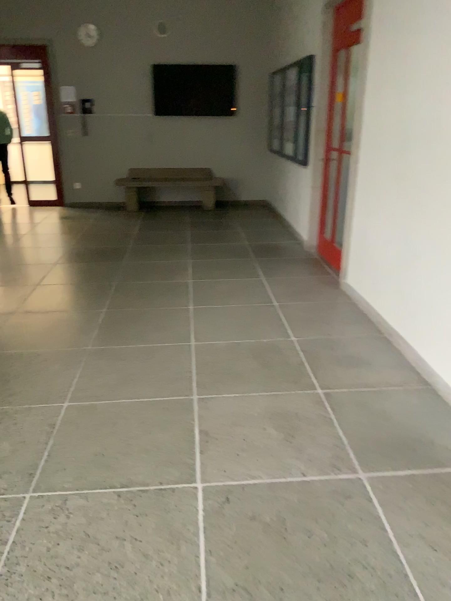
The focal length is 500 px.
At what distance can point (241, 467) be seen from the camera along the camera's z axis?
7.05ft

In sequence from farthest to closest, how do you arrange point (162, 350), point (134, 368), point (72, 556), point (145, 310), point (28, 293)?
point (28, 293), point (145, 310), point (162, 350), point (134, 368), point (72, 556)

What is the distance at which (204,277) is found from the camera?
4641mm

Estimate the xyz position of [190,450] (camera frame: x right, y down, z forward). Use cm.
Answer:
(-16, 71, 226)

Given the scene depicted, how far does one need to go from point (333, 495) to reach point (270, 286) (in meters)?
2.54

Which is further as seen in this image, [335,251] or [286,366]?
[335,251]

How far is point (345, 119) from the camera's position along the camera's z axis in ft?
13.5

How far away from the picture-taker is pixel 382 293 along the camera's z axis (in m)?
3.54

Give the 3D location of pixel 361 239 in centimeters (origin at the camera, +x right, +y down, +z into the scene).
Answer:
(106, -42, 384)

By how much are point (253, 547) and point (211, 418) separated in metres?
0.82

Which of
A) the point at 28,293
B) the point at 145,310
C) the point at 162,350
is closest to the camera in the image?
the point at 162,350

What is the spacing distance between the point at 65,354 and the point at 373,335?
206 cm

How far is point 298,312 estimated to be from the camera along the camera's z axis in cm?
380

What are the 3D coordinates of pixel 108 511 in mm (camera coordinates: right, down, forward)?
(-447, 836, 1907)

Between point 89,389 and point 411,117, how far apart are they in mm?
2495

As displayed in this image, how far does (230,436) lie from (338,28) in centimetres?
345

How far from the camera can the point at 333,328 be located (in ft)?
11.6

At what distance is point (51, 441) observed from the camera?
7.62ft

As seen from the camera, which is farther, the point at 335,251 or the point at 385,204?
the point at 335,251

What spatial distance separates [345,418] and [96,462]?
122 cm

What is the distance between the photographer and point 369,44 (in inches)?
139

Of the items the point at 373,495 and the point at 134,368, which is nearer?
the point at 373,495

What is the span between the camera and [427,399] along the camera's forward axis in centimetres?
267
